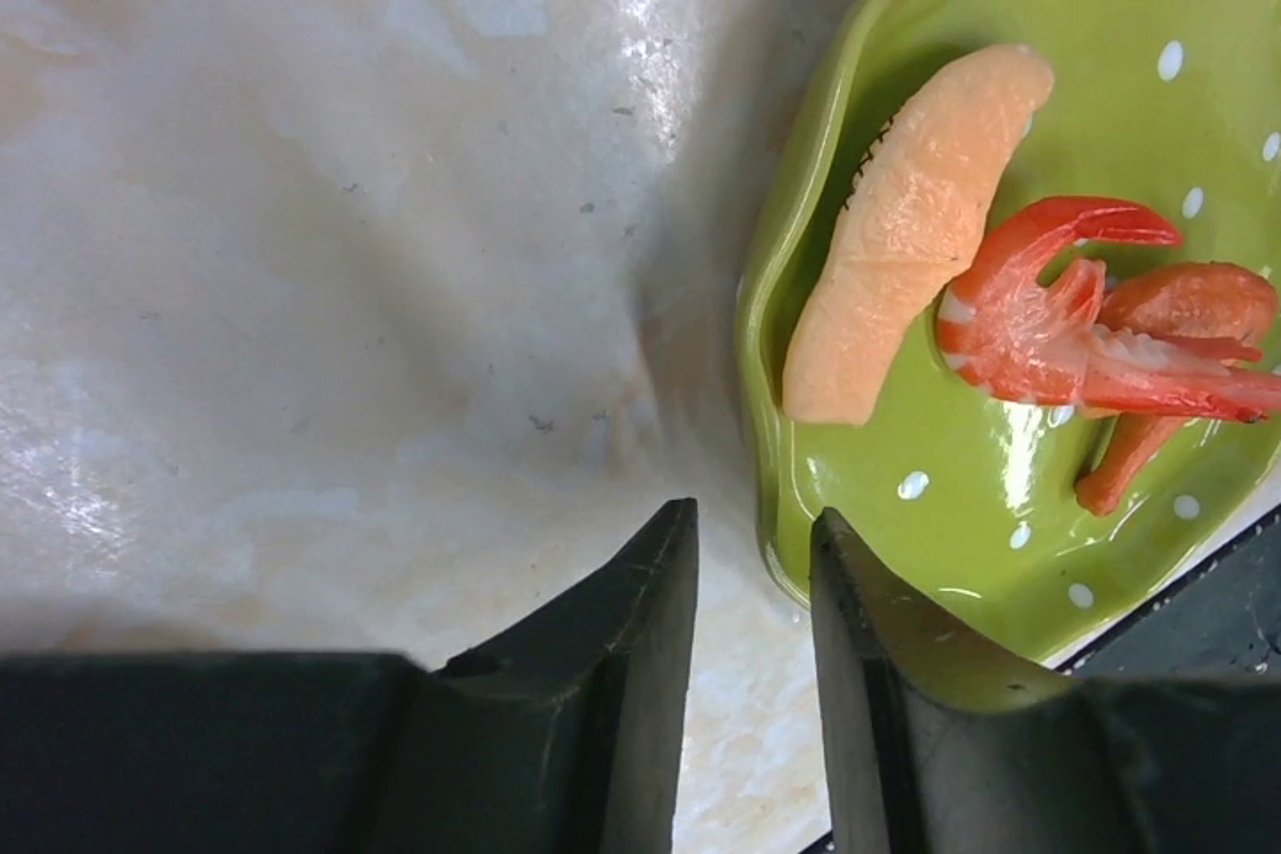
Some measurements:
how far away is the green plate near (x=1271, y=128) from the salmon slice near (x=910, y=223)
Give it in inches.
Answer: 4.8 in.
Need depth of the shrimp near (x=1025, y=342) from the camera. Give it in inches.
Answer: 6.2 in.
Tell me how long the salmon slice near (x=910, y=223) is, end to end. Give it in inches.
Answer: 2.9 in.
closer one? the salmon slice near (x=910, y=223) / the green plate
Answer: The salmon slice.
